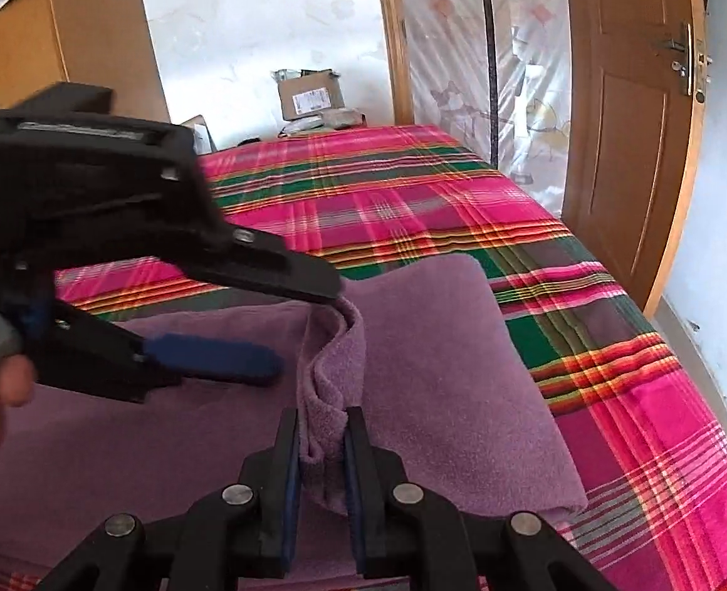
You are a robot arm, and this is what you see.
Depth estimate for the spot at pixel (316, 92), please. In centimeters, please. Reply in plain English.
Answer: The spot at pixel (316, 92) is at a depth of 123.4 cm.
In this image, which is closer: the spot at pixel (452, 551) or the spot at pixel (261, 132)? Reply in plain English.
Answer: Out of the spot at pixel (452, 551) and the spot at pixel (261, 132), closest to the camera is the spot at pixel (452, 551).
The spot at pixel (207, 352) or the spot at pixel (271, 554), which one's closer? Reply in plain English.
Answer: Of the spot at pixel (271, 554) and the spot at pixel (207, 352), the shallower in depth is the spot at pixel (271, 554).
So how far away from us is the spot at pixel (383, 403) in this picture? In centimeters, please. Reply in plain English.
Answer: The spot at pixel (383, 403) has a depth from the camera of 13.9 cm.
Need depth of the spot at pixel (268, 501) from the camera. In centimeters, please. Reply in plain English.
Answer: The depth at the spot at pixel (268, 501) is 7.3 cm.
